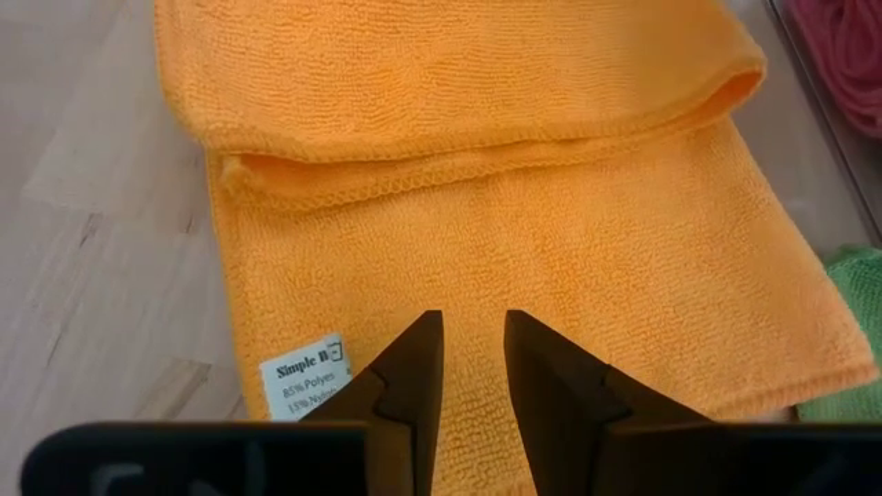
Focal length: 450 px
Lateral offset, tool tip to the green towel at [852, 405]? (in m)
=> 0.127 right
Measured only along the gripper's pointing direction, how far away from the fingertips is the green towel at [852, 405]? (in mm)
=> 24
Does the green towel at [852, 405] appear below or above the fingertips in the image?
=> below
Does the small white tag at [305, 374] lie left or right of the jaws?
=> left
